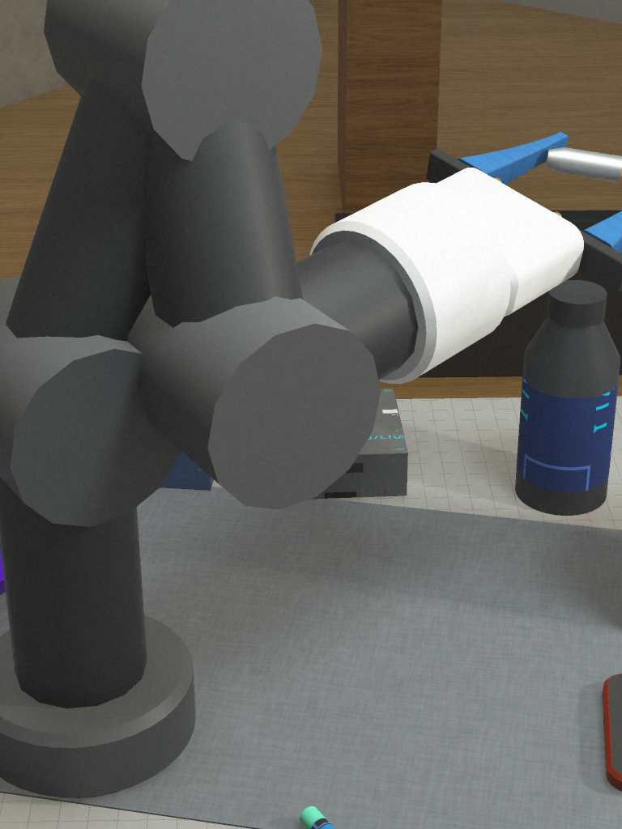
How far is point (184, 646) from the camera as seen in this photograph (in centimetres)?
71.6

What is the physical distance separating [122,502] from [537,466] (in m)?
0.31

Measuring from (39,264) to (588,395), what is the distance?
0.34m

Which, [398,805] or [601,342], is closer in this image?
[398,805]

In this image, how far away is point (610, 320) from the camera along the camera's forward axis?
2.44 m

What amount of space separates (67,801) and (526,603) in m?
0.25

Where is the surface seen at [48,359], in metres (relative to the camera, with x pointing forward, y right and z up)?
(0.590, -0.096, 0.020)

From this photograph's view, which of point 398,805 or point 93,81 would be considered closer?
point 93,81

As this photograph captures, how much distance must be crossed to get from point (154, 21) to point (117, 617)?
24.8 centimetres

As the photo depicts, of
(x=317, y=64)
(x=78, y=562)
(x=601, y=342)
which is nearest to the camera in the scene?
(x=317, y=64)

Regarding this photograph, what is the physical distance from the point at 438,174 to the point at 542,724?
0.25m

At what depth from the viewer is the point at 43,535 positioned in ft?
2.08

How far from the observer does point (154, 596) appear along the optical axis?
0.81 meters

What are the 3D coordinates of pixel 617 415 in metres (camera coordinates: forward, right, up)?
(0.966, 0.184, -0.001)

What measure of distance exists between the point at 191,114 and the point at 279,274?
0.07m

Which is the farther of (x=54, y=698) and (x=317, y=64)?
(x=54, y=698)

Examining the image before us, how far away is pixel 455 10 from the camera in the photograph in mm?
4316

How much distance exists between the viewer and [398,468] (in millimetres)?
877

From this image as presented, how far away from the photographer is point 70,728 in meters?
0.67

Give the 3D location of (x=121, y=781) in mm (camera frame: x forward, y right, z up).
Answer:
(675, -79, -154)

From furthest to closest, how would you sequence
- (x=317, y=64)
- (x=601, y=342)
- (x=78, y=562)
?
(x=601, y=342)
(x=78, y=562)
(x=317, y=64)

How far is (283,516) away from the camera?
869 mm

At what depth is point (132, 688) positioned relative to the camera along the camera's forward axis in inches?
27.05
